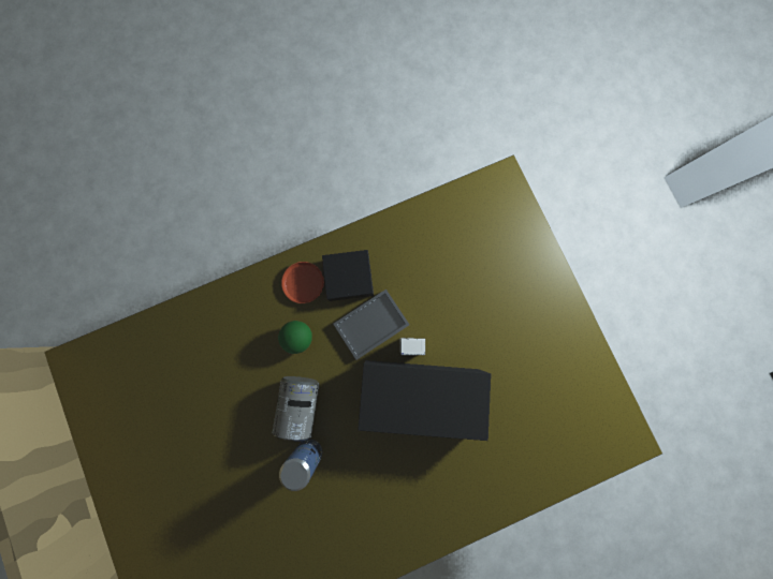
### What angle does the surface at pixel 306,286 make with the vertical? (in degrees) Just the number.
90

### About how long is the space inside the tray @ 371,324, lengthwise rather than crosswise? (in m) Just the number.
0.119

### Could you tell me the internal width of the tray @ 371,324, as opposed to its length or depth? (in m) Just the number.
0.077

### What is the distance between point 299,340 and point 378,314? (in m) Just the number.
0.171

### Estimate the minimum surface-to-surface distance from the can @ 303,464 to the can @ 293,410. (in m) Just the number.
0.009

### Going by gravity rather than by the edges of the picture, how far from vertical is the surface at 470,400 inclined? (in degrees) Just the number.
90

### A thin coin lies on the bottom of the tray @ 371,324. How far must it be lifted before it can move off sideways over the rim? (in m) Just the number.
0.012

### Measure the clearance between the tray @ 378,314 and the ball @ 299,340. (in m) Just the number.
0.047

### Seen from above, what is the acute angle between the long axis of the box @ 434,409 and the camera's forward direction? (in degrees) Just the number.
86

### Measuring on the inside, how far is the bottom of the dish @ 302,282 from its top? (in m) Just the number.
0.011

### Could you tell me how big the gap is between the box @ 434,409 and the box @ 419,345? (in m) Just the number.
0.020

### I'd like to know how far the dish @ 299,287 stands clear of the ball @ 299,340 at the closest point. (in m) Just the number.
0.040

